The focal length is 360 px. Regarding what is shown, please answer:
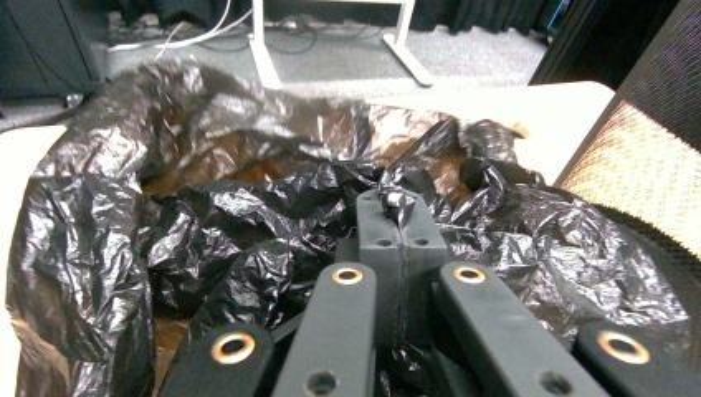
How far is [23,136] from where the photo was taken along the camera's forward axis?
12.81 inches

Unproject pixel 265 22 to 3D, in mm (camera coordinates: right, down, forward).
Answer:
(-450, -927, 1873)

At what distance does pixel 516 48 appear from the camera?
220.8cm

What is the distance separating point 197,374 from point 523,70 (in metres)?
2.32

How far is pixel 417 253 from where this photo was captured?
83mm

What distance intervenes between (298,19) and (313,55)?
0.34 metres

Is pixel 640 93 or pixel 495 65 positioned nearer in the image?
pixel 640 93

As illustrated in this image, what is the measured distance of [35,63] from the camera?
1072 millimetres

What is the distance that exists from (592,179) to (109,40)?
6.120 ft

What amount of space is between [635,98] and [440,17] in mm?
2191

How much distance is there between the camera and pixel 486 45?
216.0cm

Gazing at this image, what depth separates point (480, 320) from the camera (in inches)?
2.42

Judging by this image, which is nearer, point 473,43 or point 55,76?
point 55,76

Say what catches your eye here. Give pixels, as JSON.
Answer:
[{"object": "black plastic bag", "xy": [248, 224]}]

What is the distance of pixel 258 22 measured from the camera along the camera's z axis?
5.150ft

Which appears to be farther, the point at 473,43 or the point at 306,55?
the point at 473,43

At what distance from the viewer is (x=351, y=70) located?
1.70m

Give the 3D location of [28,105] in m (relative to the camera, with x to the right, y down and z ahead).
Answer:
(-1.049, -0.306, 1.160)
